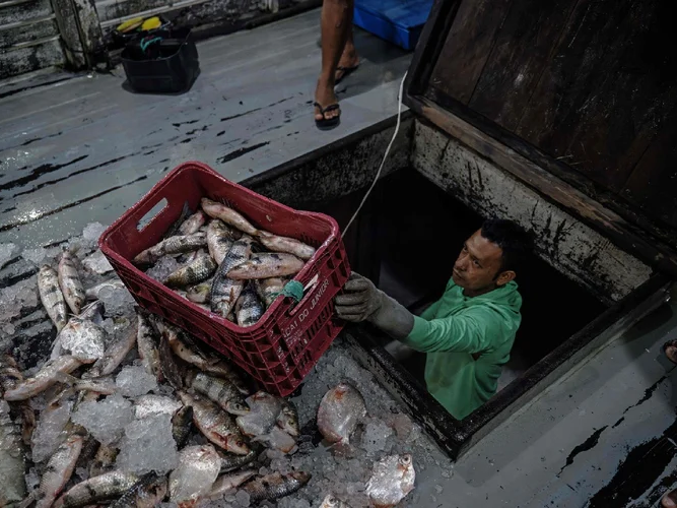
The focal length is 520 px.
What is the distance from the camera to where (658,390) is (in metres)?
2.87

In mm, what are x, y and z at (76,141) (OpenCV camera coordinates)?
(-2124, -909, 4128)

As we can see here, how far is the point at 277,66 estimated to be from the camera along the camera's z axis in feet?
16.6

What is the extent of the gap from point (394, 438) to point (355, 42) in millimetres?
4316

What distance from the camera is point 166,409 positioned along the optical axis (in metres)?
2.40

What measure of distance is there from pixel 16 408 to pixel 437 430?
2036mm

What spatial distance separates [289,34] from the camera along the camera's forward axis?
5.55m

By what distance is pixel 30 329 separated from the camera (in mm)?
2850

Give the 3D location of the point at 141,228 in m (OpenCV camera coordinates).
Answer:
(-1.04, -0.14, 2.69)

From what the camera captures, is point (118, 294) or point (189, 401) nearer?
point (189, 401)

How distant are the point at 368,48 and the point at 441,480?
171 inches

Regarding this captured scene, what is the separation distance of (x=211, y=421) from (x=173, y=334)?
49 centimetres

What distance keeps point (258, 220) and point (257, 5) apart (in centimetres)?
384

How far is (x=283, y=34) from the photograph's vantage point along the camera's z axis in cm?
555

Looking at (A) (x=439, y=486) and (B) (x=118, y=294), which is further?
(B) (x=118, y=294)

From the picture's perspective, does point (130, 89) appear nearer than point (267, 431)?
No

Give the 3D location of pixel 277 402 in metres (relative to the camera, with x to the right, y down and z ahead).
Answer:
(-0.29, 0.71, 2.46)

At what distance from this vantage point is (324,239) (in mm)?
2499

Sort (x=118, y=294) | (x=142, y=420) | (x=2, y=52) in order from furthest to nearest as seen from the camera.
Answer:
(x=2, y=52) > (x=118, y=294) > (x=142, y=420)

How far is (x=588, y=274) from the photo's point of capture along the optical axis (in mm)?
3763

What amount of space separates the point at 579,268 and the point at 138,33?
4.32m

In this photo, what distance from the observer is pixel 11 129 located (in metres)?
4.22

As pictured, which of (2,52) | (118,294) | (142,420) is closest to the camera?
(142,420)
